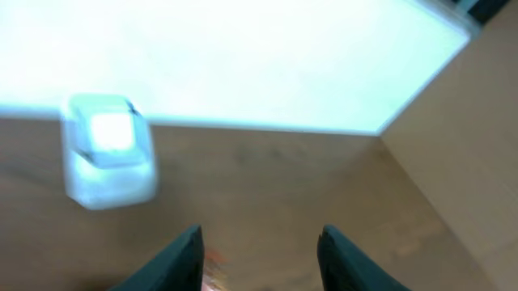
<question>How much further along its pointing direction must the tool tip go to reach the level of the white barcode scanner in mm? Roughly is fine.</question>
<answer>220mm</answer>
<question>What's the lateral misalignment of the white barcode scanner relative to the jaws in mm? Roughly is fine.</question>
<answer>left 190mm</answer>
